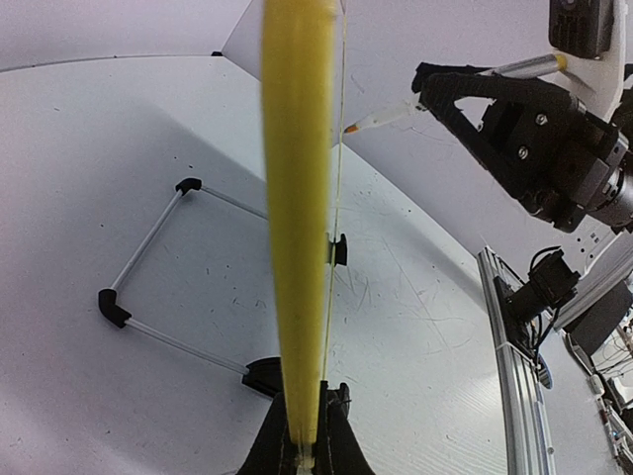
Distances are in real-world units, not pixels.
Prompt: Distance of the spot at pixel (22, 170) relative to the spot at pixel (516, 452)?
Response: 56.7 cm

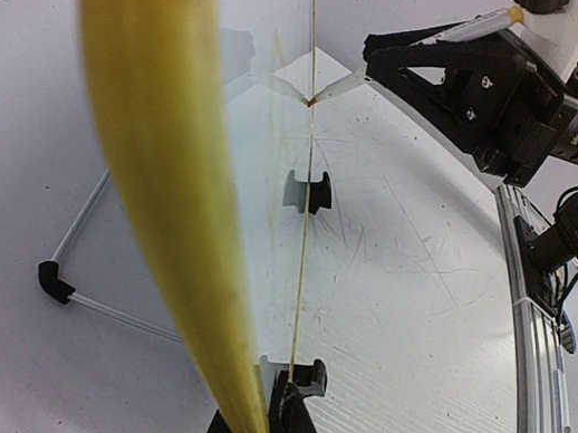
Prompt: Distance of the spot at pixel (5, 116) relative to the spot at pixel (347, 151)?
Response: 34.2 cm

